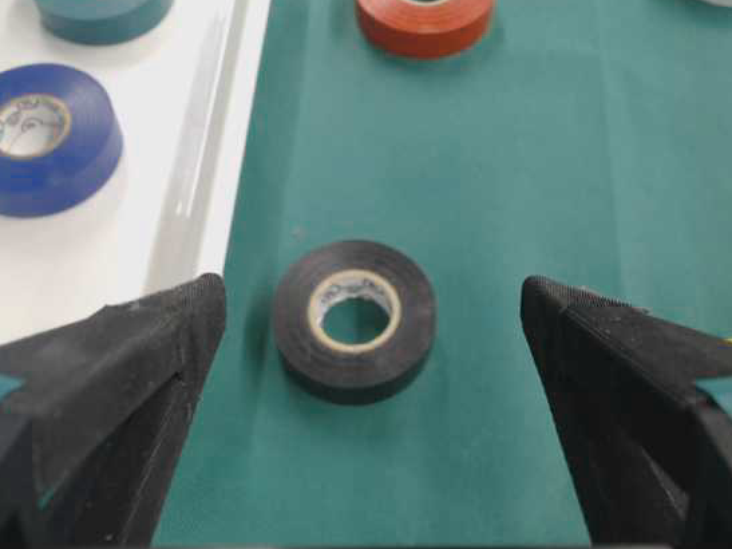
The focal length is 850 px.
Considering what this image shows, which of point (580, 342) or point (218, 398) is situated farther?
point (218, 398)

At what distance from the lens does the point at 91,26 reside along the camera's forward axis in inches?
16.35

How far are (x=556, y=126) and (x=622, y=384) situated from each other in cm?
30.8

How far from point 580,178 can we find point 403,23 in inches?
4.54

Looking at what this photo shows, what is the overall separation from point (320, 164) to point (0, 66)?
0.173 meters

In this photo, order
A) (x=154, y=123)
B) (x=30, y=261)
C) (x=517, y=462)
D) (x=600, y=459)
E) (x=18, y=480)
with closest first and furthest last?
(x=18, y=480) < (x=600, y=459) < (x=517, y=462) < (x=30, y=261) < (x=154, y=123)

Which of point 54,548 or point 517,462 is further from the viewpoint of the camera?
point 517,462

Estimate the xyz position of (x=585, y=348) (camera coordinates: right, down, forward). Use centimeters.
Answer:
(3.4, 1.1, 13.1)

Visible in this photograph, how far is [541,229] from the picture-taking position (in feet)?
1.243

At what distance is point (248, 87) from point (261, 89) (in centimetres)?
5.1

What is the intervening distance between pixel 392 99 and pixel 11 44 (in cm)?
19.8

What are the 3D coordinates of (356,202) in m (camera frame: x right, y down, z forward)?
(-0.004, -0.033, 0.386)

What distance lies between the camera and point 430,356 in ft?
1.144

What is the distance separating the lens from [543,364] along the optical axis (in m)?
0.154

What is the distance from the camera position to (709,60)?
429 mm

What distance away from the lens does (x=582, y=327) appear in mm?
131

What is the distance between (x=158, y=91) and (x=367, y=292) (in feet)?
0.505

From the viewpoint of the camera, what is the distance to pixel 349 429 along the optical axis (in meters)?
0.333

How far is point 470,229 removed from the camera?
0.379m

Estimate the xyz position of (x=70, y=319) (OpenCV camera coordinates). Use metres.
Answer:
(-0.123, 0.019, 0.355)

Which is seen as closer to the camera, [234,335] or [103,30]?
[234,335]

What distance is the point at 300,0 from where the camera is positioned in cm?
45.0

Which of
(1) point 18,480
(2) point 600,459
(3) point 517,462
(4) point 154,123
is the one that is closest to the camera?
(1) point 18,480
